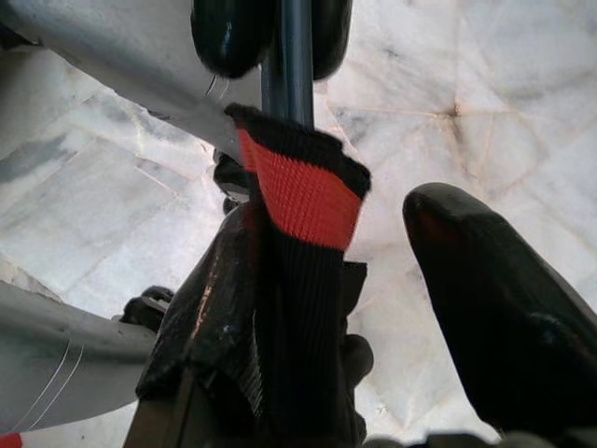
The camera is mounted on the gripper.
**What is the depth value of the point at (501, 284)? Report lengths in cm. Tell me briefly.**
Maybe 6.3 centimeters.

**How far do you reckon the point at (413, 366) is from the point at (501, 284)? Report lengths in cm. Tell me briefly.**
Somewhere around 78.0 centimeters.

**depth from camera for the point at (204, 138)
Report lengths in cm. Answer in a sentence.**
It's about 33.3 centimeters away.

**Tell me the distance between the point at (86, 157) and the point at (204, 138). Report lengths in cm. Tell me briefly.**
Around 65.3 centimeters.

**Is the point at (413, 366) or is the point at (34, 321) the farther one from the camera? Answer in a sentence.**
The point at (413, 366) is deeper.

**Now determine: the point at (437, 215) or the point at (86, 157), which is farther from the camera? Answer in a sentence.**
It's the point at (86, 157).

